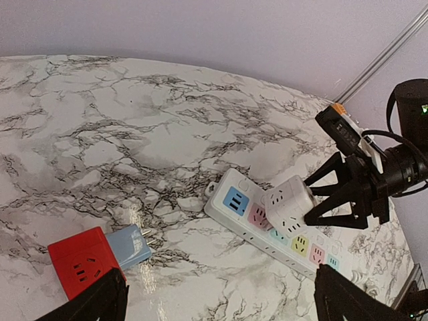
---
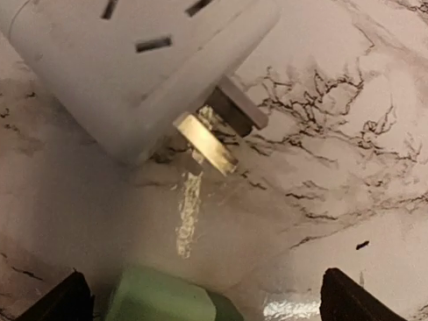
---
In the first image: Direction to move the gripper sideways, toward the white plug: right.
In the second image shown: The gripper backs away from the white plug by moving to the right.
